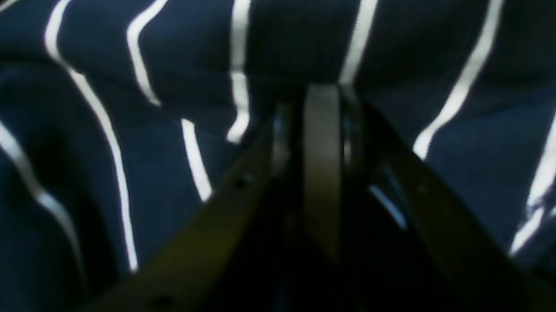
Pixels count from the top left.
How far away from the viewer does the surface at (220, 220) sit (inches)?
The depth is 3.0 in.

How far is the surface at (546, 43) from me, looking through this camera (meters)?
Estimated at 0.101 m.

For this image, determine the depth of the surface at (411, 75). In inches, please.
Its depth is about 4.5 in.

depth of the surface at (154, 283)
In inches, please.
I'd say 2.5 in.

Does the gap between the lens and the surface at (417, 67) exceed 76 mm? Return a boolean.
True

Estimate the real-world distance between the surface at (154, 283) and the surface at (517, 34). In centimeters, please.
9.6 cm

